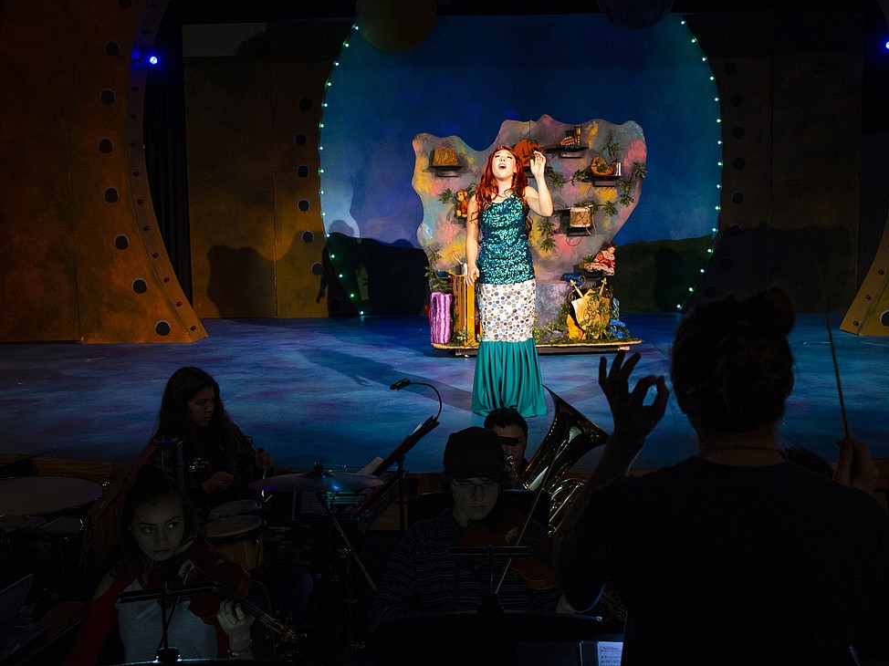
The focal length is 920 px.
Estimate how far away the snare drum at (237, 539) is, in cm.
356.6
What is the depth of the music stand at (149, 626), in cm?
238.9
